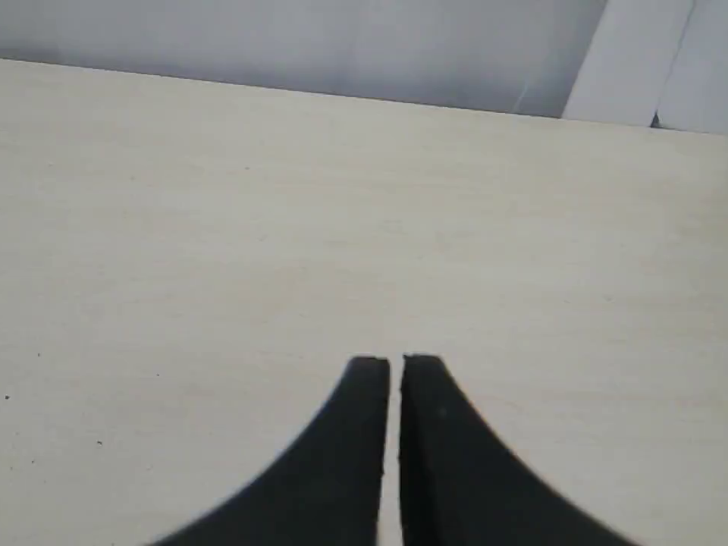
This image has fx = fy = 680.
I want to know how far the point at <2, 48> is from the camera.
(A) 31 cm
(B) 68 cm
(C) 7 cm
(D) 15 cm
(B) 68 cm
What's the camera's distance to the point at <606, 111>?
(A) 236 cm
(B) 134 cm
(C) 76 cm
(C) 76 cm
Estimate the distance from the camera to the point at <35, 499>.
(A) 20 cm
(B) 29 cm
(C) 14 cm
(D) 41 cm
(B) 29 cm
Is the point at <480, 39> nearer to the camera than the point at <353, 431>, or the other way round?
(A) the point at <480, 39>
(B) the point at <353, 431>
(B) the point at <353, 431>
